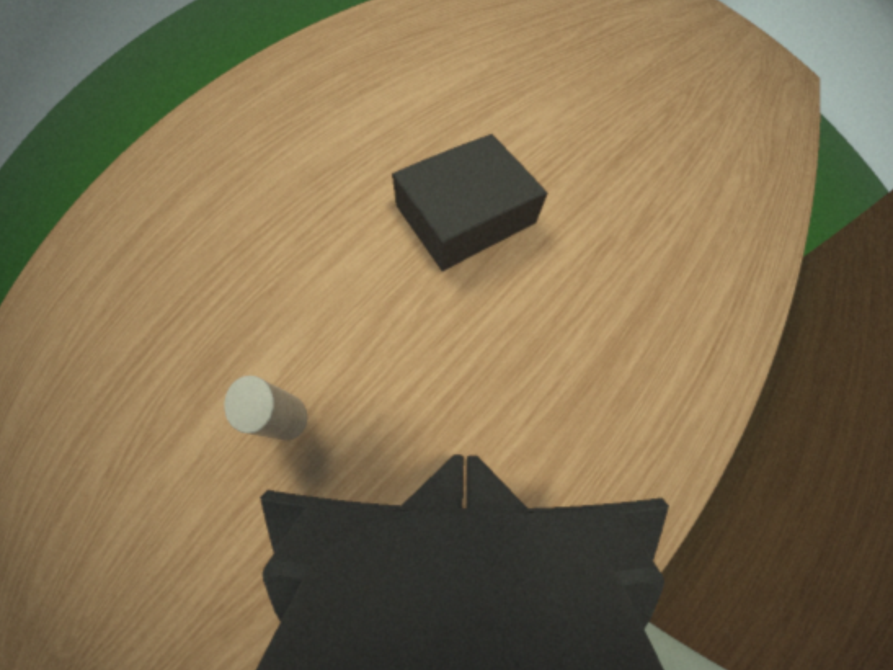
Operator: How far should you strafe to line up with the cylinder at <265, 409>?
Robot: Left: 7.6 centimetres
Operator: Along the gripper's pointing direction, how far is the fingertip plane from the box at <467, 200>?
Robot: 4.5 centimetres
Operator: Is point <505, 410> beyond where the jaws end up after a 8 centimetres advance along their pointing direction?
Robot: No
